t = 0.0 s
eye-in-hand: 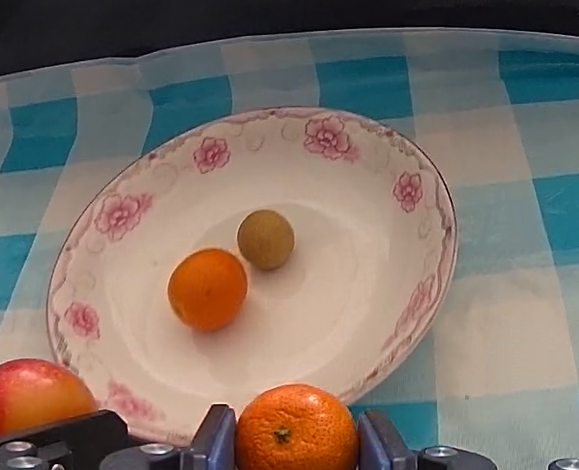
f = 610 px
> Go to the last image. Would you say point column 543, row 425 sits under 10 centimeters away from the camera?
No.
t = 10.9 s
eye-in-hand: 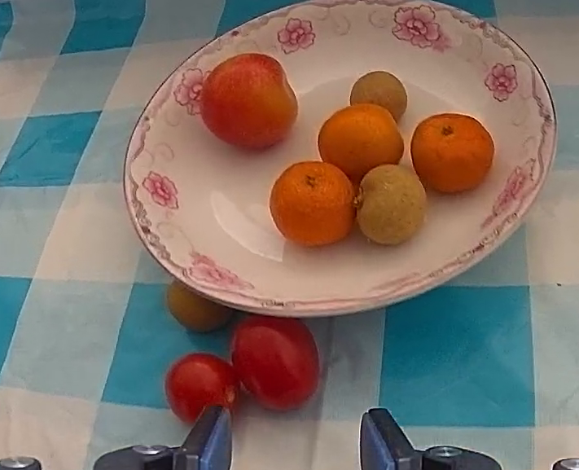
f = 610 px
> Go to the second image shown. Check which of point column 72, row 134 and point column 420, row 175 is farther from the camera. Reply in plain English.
Point column 72, row 134 sits farther back.
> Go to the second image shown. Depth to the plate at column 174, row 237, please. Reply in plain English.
It's 24.1 centimeters away.
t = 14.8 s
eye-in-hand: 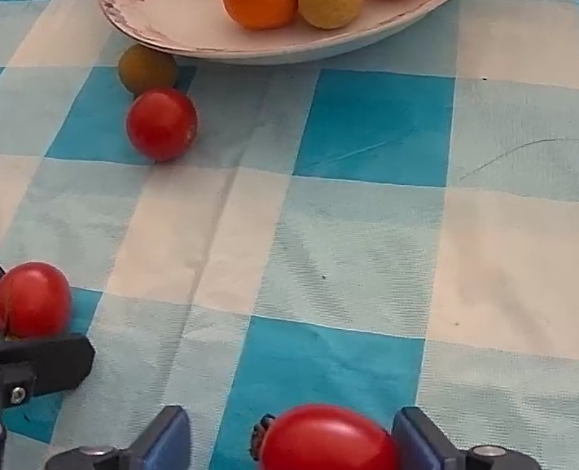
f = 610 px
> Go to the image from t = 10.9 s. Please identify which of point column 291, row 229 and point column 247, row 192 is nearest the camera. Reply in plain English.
Point column 291, row 229, by the look of it.
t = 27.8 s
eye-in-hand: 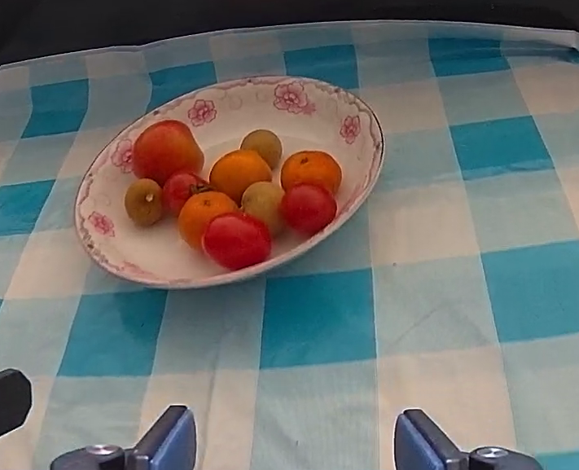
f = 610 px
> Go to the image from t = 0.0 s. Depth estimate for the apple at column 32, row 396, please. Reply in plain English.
Approximately 16.6 centimeters.
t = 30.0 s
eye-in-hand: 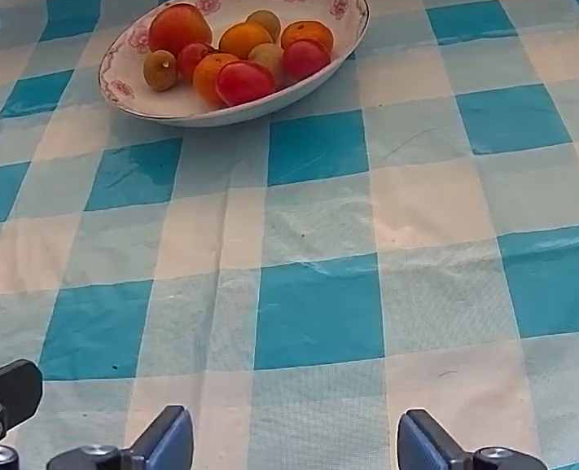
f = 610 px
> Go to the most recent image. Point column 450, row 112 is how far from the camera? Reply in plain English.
Estimated at 33.6 centimeters.
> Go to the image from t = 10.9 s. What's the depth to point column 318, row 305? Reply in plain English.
Around 19.7 centimeters.
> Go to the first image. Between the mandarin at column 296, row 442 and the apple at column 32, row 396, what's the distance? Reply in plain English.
About 8.8 centimeters, straight-line.
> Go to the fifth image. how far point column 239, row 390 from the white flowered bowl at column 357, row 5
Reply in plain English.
That's roughly 26.4 centimeters.
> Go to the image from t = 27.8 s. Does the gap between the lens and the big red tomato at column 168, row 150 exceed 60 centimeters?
No.
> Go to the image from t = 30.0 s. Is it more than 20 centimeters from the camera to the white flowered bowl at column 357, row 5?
Yes.
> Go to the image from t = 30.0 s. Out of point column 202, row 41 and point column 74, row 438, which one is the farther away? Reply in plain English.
point column 202, row 41
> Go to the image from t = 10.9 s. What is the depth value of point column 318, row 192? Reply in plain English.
That's 22.6 centimeters.
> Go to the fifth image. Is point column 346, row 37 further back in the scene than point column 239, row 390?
Yes.
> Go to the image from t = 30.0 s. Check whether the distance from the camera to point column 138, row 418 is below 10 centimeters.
No.
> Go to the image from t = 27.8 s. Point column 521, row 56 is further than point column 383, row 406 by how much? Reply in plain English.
It's 16.3 centimeters farther away.
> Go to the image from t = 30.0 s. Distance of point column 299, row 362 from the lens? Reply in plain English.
Roughly 25.1 centimeters.
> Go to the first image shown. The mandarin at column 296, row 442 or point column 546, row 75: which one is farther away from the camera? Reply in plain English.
I'd go with point column 546, row 75.
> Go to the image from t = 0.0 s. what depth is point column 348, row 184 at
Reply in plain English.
Estimated at 29.3 centimeters.
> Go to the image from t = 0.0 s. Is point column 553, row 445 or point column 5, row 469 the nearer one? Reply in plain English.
Point column 5, row 469, it seems.
